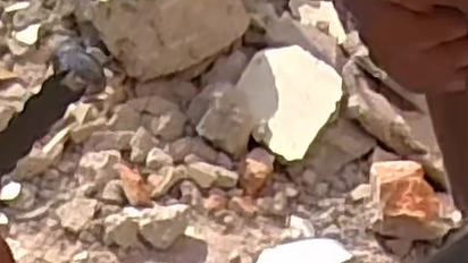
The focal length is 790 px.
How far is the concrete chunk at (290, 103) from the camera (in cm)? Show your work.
Edge pixels: (313, 54), (256, 140)
Actual size ≈ 13.2 cm
Apparent size = sqrt((313 - 256)^2 + (140 - 54)^2) = 103 px
Depth = focal length * actual size / apparent size = 790 * 13.2 / 103 = 101.2 cm
